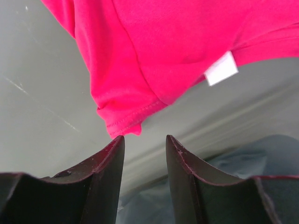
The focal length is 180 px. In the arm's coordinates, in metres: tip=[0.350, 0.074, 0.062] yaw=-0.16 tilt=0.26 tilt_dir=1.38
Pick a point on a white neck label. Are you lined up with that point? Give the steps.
White neck label: at (220, 69)
Spot straight below the gripper: (145, 121)
Offset right in the picture ≈ 0.060 m
Offset up in the picture ≈ 0.048 m
Picture right, in the arm's axes = (cos(yaw), sin(yaw)) = (cos(-0.16), sin(-0.16)) = (0.987, -0.159)
Picture up, in the arm's axes = (-sin(yaw), cos(yaw)) = (0.159, 0.987)
Move = offset right · picture right + offset up · picture up = 0.060 · (0.987, -0.159) + 0.048 · (0.159, 0.987) = (0.067, 0.038) m
Target = tip + move = (0.350, 0.074) + (0.067, 0.038) = (0.417, 0.112) m
Distance to move = √(0.067² + 0.038²) = 0.077 m
Lined up (within 0.02 m)? 0.077 ≥ 0.02, so no
